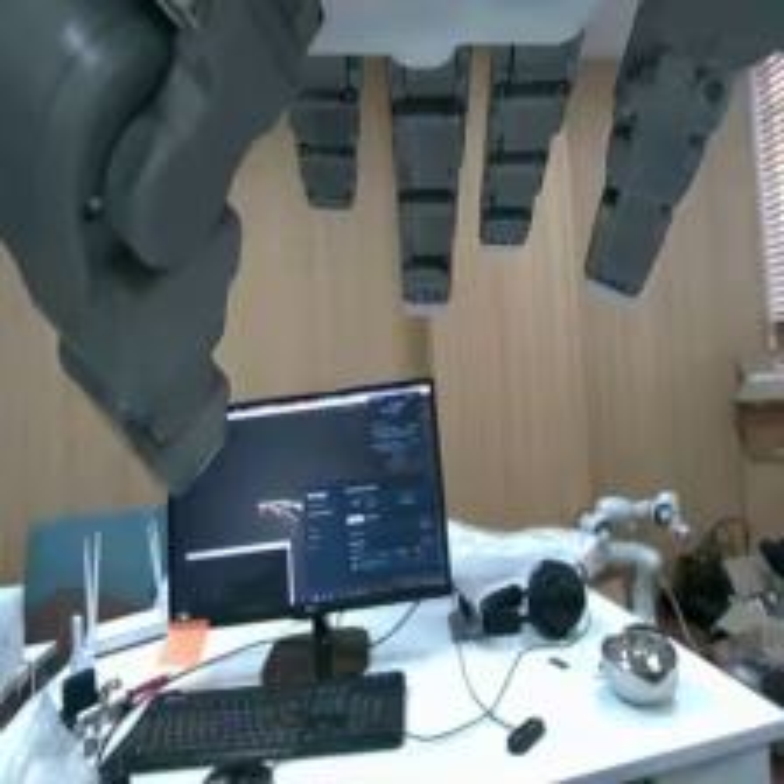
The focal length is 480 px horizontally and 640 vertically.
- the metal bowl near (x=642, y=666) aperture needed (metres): 0.106
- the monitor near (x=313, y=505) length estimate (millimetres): 545
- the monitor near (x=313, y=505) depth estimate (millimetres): 962
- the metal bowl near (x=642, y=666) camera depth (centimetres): 73.1
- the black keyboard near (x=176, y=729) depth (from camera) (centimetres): 76.3
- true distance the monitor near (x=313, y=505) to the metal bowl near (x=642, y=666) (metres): 0.609
